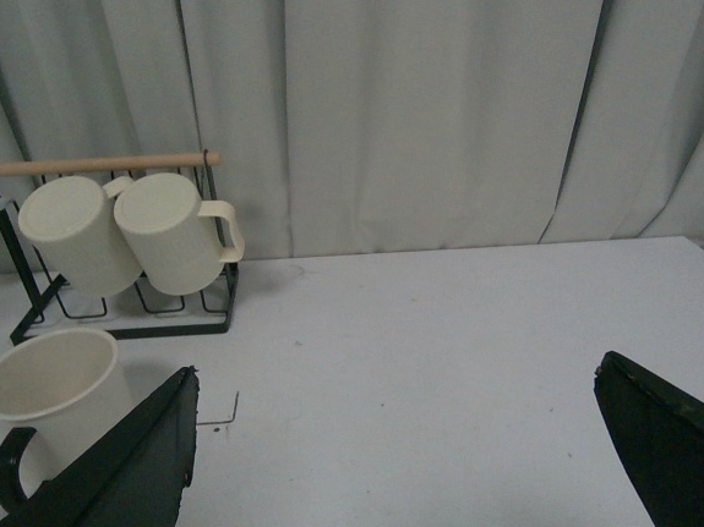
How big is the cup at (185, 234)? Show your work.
True span ≈ 11.5 cm
Edge pixels: (152, 175), (211, 280)
Apparent span = sqrt((211 - 152)^2 + (280 - 175)^2) = 120 px
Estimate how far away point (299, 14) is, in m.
0.452
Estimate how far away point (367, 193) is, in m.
0.585
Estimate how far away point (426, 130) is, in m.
0.540
